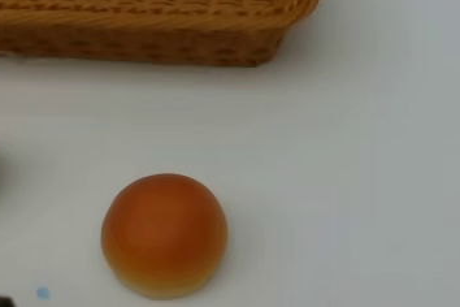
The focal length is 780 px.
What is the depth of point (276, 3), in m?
0.58
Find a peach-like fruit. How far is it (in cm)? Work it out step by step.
Position in the image: (164, 236)
Edges: (136, 291), (193, 179)
Span in the image = sqrt((193 - 136)^2 + (291 - 179)^2) = 126 px
Real span: about 6.5 cm
Depth = focal length * real span / span in the image = 780 * 6.5 / 126 = 40.2 cm
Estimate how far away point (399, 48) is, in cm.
55.6
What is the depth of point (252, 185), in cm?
47.0
